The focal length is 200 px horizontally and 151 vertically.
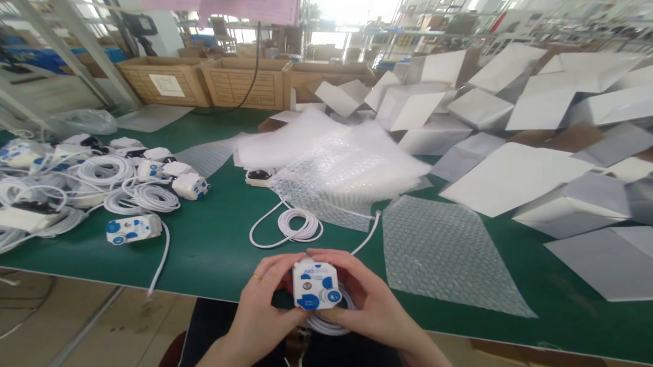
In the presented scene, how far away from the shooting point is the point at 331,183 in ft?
1.203

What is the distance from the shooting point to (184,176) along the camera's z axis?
360 millimetres

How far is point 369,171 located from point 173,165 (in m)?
0.411

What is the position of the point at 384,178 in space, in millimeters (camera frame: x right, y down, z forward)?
(102, -13, 382)

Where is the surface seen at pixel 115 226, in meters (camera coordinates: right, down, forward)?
(-0.340, 0.093, 0.263)

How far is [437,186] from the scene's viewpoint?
54.3 centimetres

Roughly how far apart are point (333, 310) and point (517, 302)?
0.292m

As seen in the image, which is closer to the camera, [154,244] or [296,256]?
[296,256]

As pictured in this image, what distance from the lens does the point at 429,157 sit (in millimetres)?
678

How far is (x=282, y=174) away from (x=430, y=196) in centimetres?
35.3

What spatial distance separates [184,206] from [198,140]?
2.654 feet

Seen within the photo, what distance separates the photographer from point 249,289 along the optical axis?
0.739ft

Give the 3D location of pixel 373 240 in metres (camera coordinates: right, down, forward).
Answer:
(0.084, 0.141, 0.381)

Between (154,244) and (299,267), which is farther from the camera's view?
(154,244)

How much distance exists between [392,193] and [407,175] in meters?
0.056

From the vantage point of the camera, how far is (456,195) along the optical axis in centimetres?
46.9

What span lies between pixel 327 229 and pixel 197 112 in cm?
89.4

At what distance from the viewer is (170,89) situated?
669 millimetres

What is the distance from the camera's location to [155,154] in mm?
397

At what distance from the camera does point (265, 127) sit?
1.946 ft
